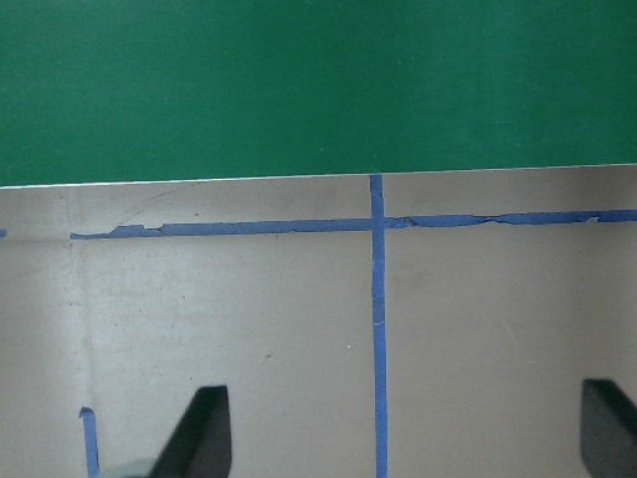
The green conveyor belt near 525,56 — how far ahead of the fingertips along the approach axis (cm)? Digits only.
25.0
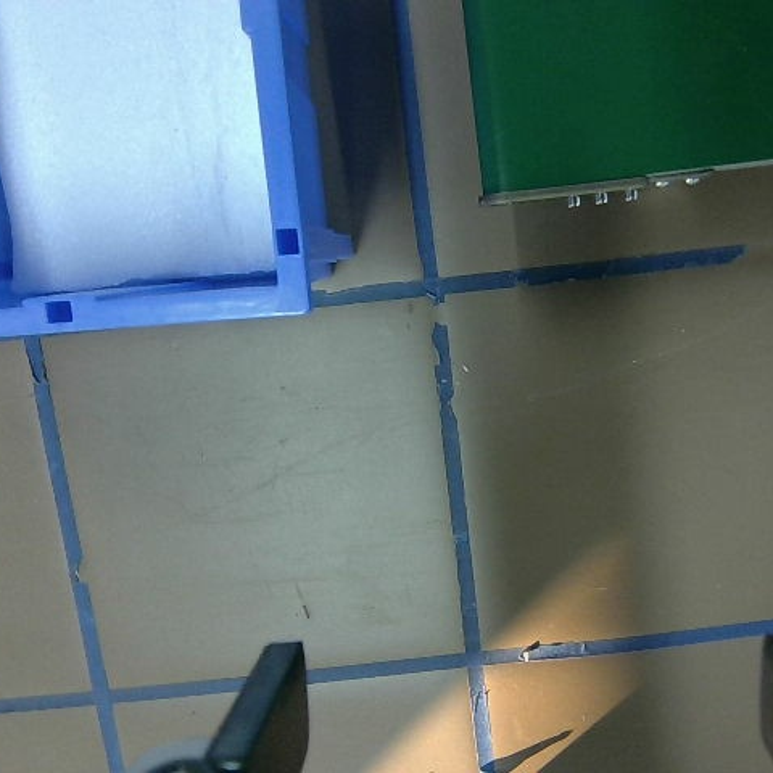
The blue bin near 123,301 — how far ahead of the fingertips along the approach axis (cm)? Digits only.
14.5
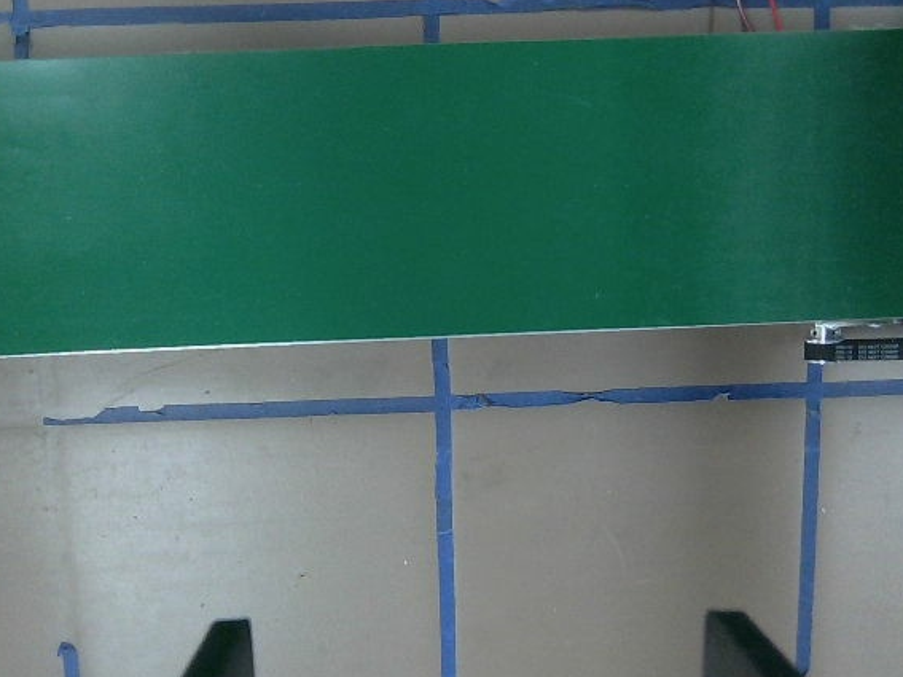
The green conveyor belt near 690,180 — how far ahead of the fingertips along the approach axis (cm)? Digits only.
24.4
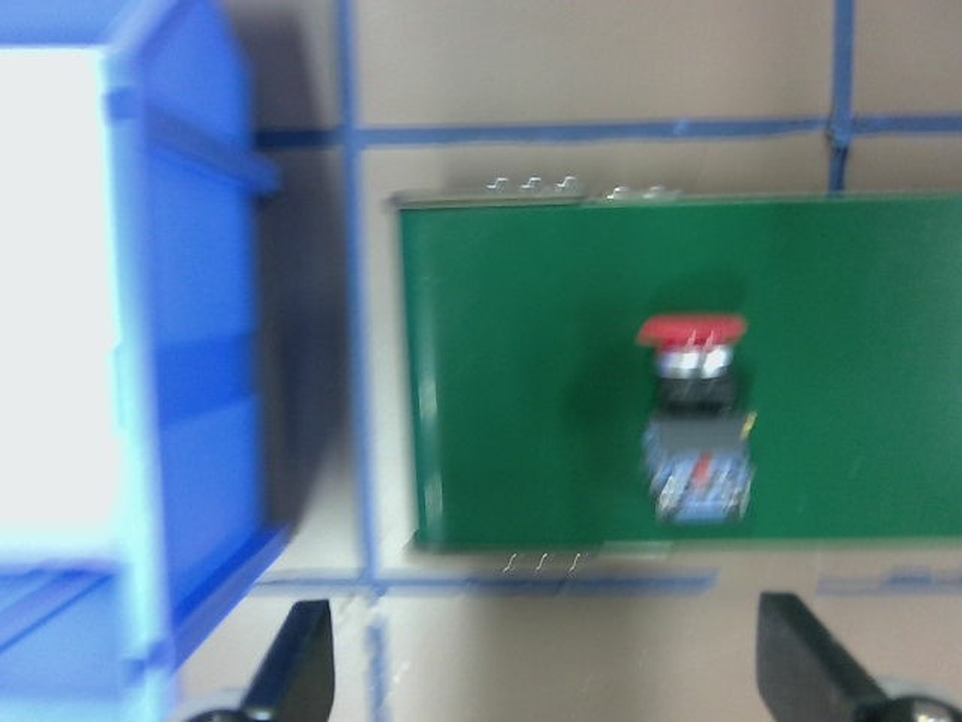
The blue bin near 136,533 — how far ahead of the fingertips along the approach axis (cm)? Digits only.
7.5
